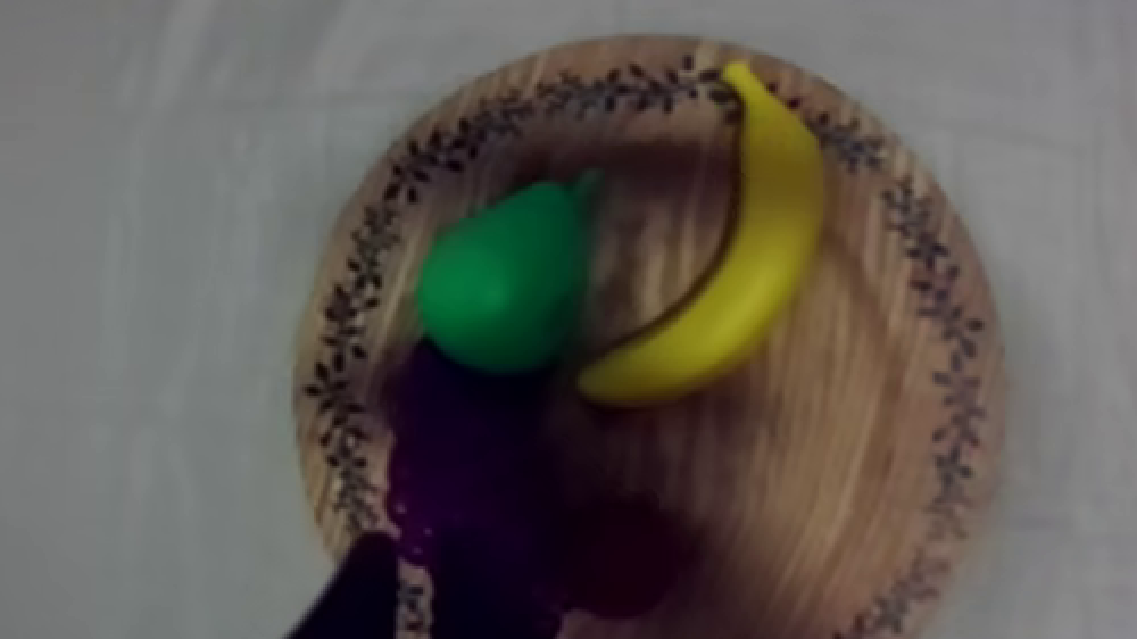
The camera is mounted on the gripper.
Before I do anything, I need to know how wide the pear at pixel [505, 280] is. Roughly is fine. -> 6 cm
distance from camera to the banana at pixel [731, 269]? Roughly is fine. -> 32 cm
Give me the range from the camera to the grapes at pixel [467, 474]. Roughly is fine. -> 34 cm
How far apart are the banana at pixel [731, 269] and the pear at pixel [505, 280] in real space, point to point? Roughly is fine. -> 9 cm
